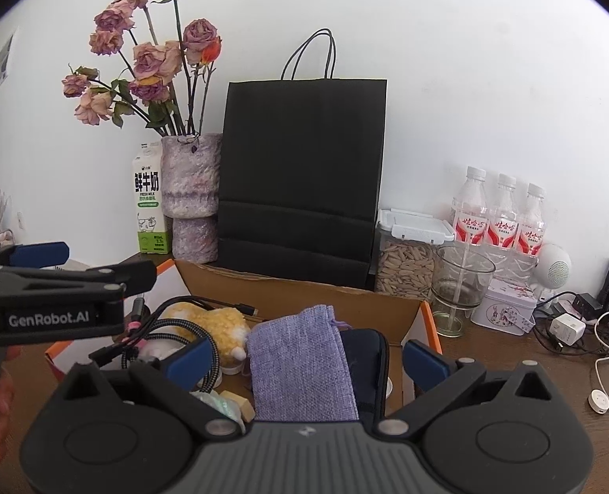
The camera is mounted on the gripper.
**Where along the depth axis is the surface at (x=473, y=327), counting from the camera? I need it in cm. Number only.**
37.9

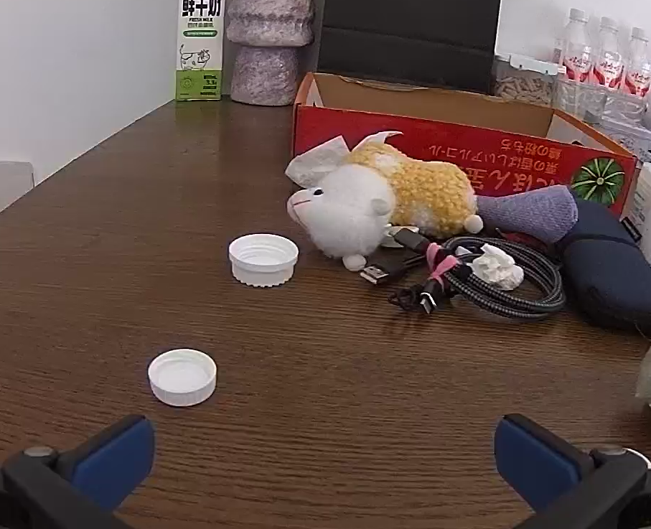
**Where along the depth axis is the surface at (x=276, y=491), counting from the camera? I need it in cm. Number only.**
18.4

